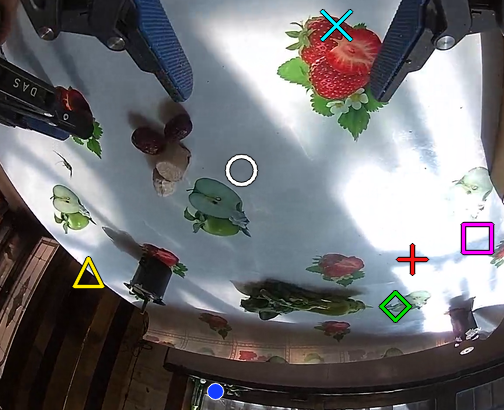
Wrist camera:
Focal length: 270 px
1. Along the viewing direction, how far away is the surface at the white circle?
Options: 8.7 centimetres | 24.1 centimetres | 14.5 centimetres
24.1 centimetres
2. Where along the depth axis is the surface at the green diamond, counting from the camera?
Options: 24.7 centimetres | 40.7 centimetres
40.7 centimetres
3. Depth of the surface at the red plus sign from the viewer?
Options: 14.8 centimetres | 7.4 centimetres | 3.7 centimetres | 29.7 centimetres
29.7 centimetres
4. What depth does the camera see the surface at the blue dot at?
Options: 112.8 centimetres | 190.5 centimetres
112.8 centimetres
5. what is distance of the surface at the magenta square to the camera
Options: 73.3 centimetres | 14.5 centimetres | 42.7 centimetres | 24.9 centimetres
24.9 centimetres
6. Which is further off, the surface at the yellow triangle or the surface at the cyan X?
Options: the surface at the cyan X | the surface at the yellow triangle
the surface at the yellow triangle
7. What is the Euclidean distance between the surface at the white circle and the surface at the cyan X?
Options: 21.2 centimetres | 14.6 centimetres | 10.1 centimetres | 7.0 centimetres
14.6 centimetres
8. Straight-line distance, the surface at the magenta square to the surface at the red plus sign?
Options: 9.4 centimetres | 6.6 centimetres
9.4 centimetres
